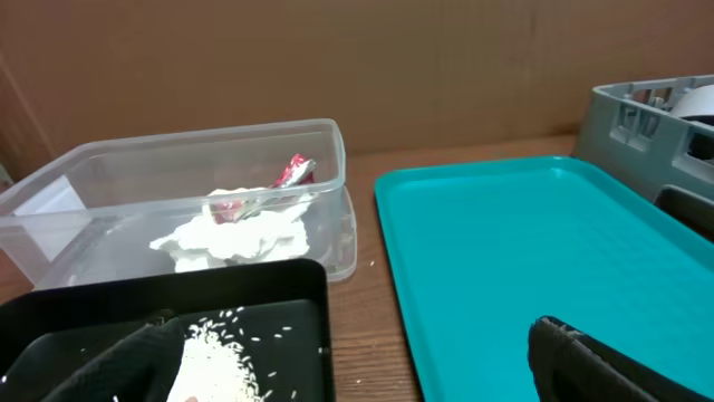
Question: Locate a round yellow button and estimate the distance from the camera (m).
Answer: I can't spot any round yellow button.

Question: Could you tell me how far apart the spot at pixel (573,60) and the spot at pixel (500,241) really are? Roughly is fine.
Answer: 0.38 m

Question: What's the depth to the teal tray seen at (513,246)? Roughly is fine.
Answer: 0.38 m

